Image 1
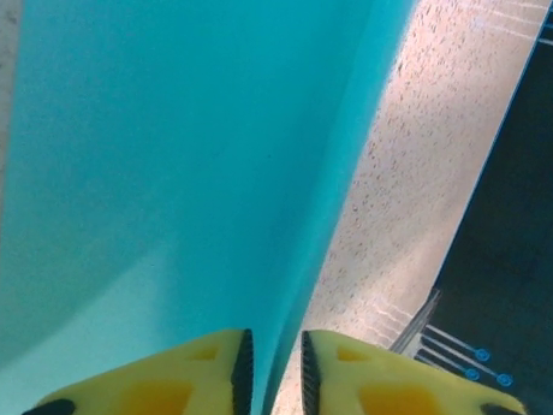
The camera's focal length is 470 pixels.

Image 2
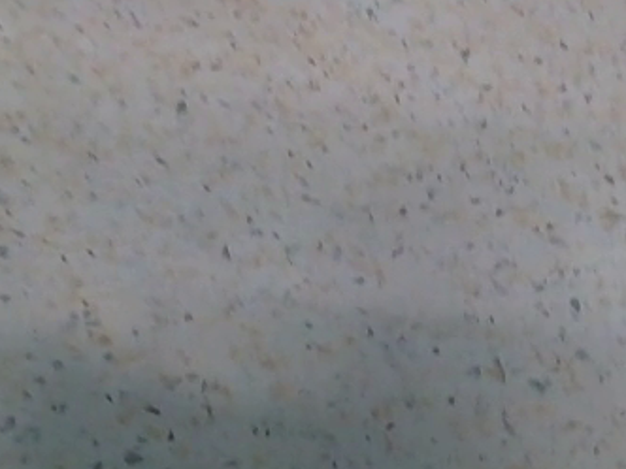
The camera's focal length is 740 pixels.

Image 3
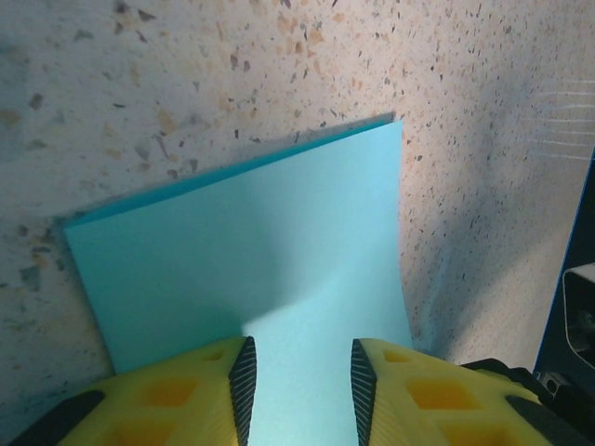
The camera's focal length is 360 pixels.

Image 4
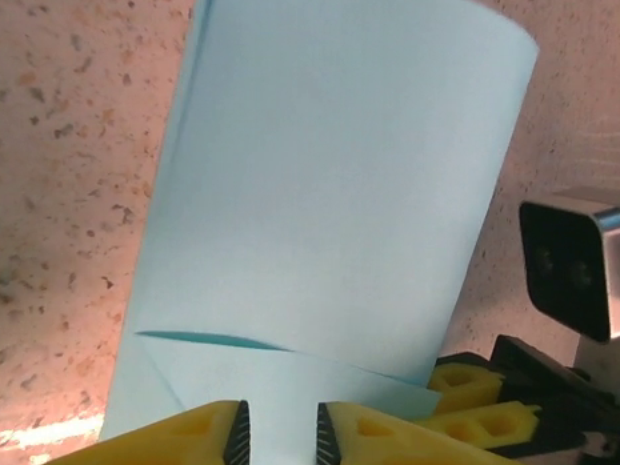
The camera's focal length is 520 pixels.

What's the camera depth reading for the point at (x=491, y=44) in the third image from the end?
I'd say 24.9 cm.
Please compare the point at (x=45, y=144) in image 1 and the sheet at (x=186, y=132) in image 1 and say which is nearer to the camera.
Should be the point at (x=45, y=144) in image 1.
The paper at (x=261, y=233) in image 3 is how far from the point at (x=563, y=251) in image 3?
I get 53.8 cm.
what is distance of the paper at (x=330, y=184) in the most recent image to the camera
Depth: 14.7 cm.
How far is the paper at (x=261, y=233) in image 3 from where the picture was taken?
It's 9.0 cm away.
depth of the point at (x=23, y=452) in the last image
Maybe 10.3 cm.
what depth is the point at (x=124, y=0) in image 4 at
10.3 cm.
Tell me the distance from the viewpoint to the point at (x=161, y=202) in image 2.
I'd say 20.6 cm.
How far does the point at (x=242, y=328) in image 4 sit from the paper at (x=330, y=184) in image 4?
It comes to 4.7 cm.
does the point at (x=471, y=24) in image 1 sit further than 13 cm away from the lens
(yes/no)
yes
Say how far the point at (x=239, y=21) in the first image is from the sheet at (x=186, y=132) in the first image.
Looks like 2.8 cm.
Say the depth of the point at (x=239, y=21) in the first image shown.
It's roughly 10.2 cm from the lens.
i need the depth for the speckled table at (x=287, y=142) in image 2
Roughly 22.1 cm from the viewpoint.
